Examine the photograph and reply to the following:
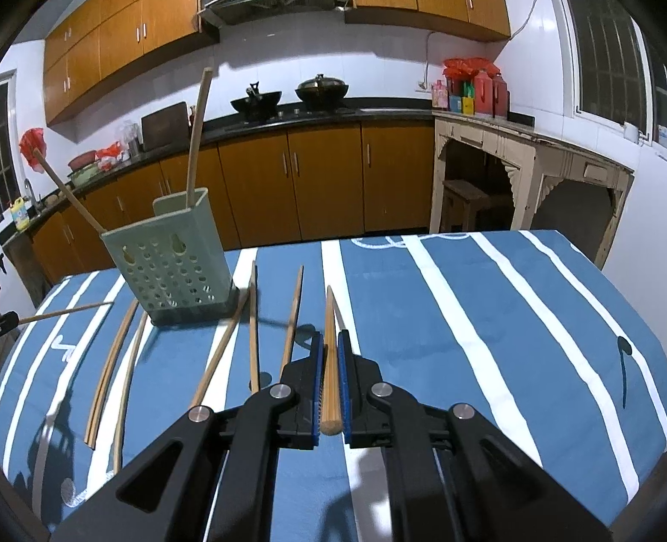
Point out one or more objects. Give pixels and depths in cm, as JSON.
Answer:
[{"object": "holder", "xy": [192, 269], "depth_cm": 24.9}, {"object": "cream wooden side table", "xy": [524, 166], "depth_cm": 58.6}]

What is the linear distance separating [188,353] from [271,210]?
1270 millimetres

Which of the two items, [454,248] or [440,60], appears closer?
[454,248]

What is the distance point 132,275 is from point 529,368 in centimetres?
44.1

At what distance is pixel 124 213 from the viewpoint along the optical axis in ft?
4.231

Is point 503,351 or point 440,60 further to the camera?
point 440,60

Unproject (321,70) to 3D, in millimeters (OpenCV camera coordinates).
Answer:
(-79, -1356, 1409)

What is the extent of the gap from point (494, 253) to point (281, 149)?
1.166 m

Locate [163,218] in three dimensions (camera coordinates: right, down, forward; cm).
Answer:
(-15.7, -4.9, 20.5)

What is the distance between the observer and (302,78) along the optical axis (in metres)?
1.433

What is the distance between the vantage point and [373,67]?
4.623ft

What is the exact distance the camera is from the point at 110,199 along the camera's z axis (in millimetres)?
1213

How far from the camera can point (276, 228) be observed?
4.945ft

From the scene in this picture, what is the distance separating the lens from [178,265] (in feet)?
0.792

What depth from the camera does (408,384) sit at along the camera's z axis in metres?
0.212

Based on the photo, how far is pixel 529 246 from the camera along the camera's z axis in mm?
380

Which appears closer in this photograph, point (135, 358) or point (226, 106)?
point (135, 358)

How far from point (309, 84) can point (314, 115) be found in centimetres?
23.0
